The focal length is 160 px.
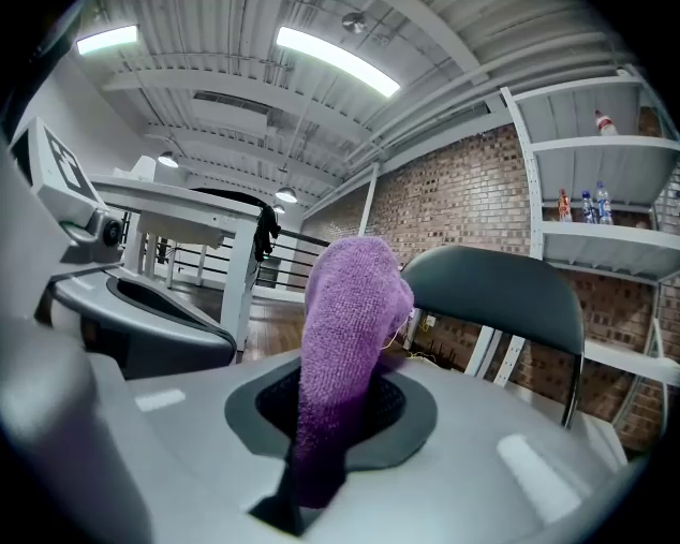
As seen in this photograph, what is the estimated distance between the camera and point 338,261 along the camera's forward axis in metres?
0.081

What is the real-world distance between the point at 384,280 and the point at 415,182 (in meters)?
2.308

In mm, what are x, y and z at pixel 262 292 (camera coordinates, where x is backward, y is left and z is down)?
(-2116, 1082, 288)

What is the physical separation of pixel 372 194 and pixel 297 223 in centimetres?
415.0

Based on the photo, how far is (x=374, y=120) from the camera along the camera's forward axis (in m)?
1.858

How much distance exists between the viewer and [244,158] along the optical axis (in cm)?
345.2

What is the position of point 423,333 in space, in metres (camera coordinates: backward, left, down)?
(-1.414, -0.799, 0.591)

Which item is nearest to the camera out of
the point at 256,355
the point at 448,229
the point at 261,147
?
the point at 256,355

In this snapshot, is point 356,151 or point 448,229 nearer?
point 448,229

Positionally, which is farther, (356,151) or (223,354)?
(356,151)

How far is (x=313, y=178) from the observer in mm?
3648

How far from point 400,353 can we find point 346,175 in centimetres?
394.0

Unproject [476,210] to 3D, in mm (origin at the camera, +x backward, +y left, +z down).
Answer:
(-1147, -1229, -541)

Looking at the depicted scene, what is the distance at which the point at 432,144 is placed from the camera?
158.7cm

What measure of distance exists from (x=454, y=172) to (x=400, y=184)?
0.821 m

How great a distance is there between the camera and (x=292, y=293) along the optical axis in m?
2.350

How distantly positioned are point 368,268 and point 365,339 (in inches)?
1.30

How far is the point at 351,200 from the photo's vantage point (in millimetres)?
3315

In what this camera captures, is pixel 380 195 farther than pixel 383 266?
Yes

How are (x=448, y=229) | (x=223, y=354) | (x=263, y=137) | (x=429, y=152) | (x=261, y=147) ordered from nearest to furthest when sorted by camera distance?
(x=223, y=354), (x=448, y=229), (x=429, y=152), (x=263, y=137), (x=261, y=147)

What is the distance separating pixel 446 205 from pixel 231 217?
183.6 centimetres

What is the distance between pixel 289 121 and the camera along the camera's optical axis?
209.1 centimetres

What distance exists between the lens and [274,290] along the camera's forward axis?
2.211m
